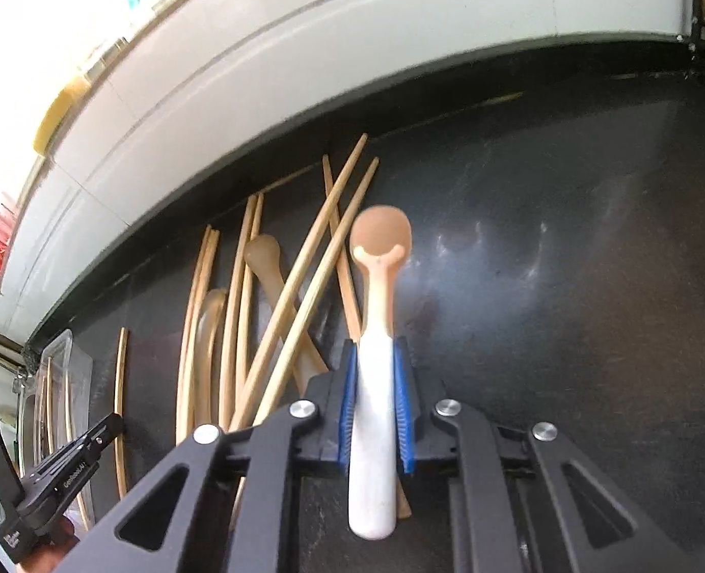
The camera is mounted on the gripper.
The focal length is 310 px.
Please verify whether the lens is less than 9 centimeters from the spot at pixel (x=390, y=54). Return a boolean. False
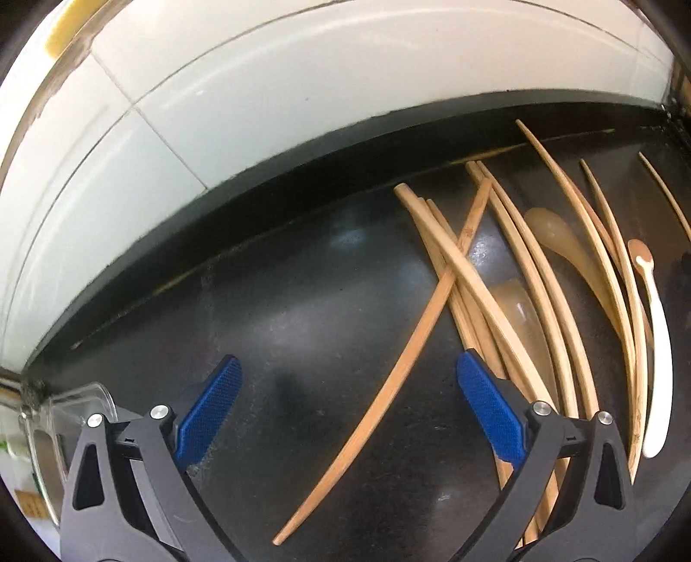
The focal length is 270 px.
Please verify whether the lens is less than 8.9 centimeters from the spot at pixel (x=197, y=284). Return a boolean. False
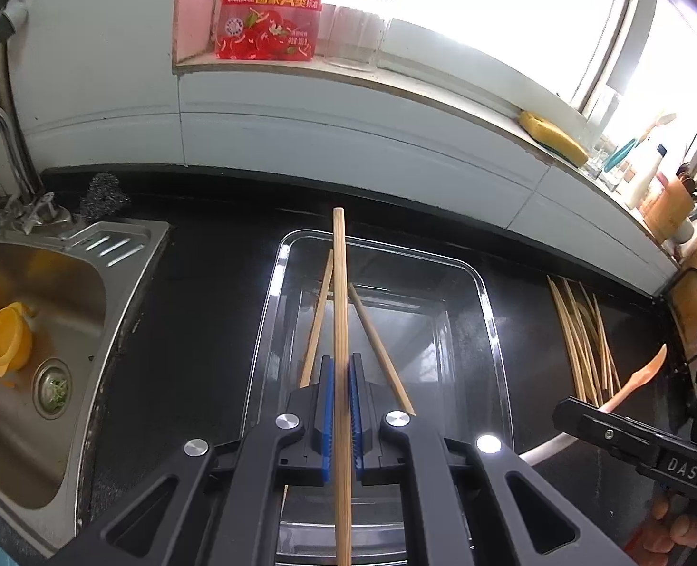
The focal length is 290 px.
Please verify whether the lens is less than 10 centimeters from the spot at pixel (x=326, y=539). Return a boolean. False
